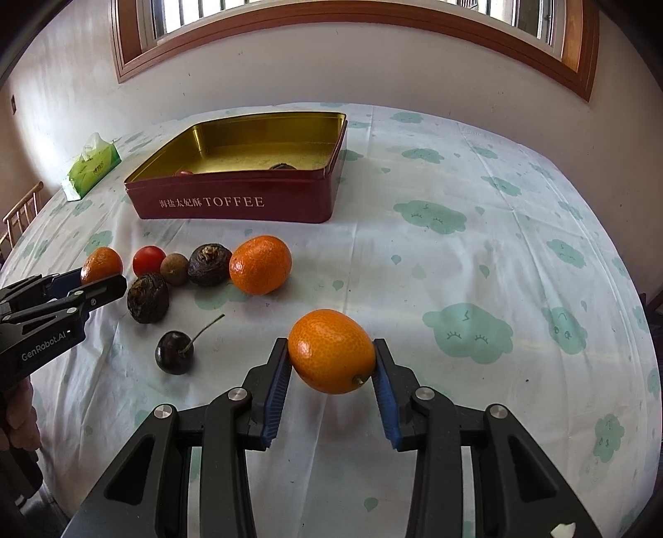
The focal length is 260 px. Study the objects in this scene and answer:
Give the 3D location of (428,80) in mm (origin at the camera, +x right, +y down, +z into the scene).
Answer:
(244, -496, 452)

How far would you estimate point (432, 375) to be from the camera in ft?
0.449

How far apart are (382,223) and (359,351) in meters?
0.145

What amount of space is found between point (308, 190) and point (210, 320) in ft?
0.392

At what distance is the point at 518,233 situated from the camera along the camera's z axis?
0.216 m

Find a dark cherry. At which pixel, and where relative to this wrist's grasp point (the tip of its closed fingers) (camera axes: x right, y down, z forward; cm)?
(174, 352), offset (-9.3, 0.5, -0.4)

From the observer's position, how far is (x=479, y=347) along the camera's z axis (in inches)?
5.74

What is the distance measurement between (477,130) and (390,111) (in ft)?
0.640

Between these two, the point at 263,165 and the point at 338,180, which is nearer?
the point at 338,180

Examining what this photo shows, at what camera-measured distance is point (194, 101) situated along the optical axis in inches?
22.86

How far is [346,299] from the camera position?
170mm

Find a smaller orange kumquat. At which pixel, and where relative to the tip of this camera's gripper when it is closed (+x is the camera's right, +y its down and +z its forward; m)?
(332,351), offset (0.000, -0.009, -0.031)

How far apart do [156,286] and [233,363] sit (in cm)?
8.1

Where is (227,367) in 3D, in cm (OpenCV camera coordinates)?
(-6.2, 5.3, 14.0)

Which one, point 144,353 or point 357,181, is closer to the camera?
point 144,353

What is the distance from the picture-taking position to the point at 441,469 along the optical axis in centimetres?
4.5

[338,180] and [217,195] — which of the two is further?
[338,180]

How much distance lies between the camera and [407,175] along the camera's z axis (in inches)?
10.68

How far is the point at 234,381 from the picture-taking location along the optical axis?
0.135 metres
